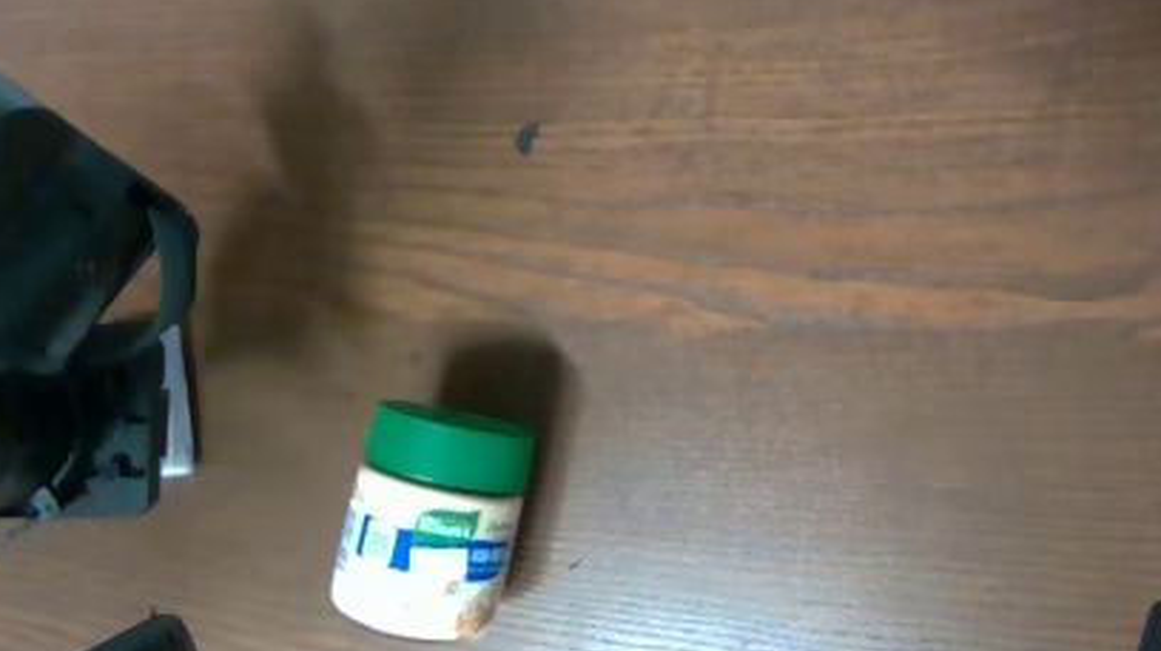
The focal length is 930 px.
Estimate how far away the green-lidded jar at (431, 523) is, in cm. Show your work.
Actual size ~ 6.2 cm
Edges: (352, 504), (510, 542)
Apparent size = sqrt((510 - 352)**2 + (542 - 504)**2) = 163 px
Distance from the camera = focal length * actual size / apparent size = 930 * 6.2 / 163 = 35.4 cm
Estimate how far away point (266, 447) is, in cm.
44.5
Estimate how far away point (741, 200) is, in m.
0.388
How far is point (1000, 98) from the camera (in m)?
0.363
